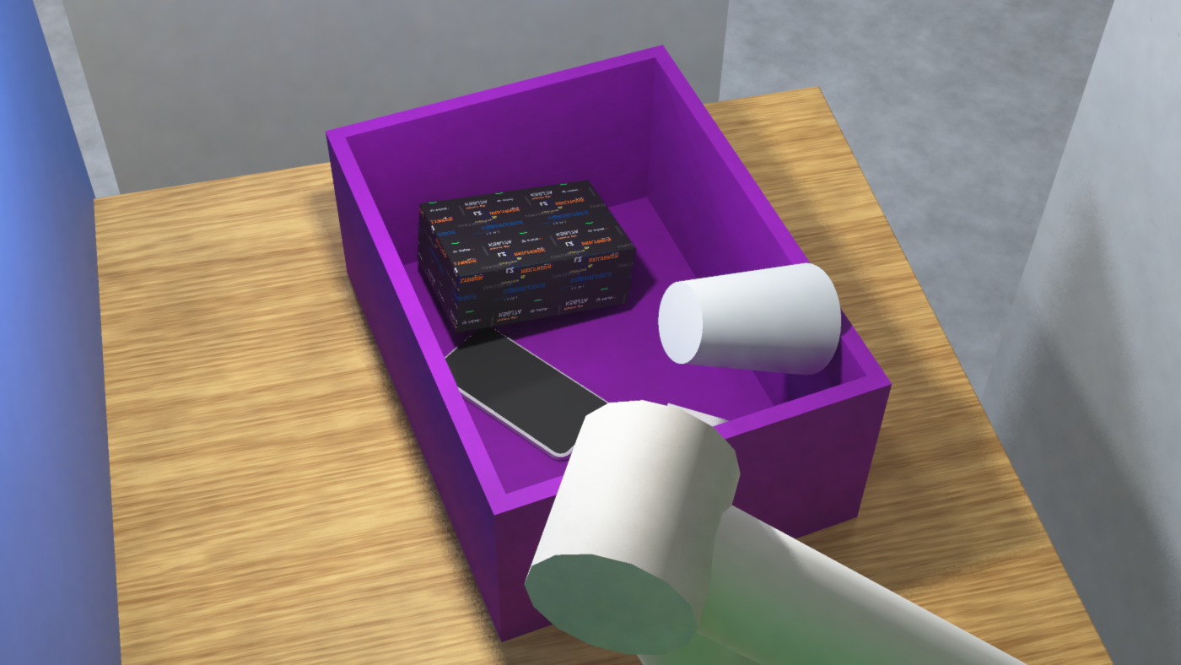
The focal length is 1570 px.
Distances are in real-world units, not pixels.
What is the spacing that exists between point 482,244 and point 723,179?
20.7 cm

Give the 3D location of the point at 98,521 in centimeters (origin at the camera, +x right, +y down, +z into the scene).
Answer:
(-36.4, 14.0, 116.0)

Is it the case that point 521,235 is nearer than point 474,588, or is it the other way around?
point 474,588

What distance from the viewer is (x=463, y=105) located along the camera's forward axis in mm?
1297

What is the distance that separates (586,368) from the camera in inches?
52.48

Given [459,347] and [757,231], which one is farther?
[459,347]

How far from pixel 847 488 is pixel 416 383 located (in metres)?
0.339

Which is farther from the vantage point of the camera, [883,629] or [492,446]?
[492,446]

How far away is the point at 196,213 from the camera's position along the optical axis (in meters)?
1.448

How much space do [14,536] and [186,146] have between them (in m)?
1.031

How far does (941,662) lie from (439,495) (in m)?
0.505

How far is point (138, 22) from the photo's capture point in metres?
1.691

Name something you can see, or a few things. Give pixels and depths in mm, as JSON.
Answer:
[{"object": "box", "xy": [524, 255], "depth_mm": 1300}]

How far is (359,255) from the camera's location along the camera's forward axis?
1.292 meters

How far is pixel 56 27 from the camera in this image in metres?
3.042

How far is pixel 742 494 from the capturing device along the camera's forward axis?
3.760 ft

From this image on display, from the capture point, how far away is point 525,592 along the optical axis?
112.7cm

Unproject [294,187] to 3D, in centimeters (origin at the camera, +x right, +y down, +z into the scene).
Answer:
(-27.7, -13.6, 147.2)
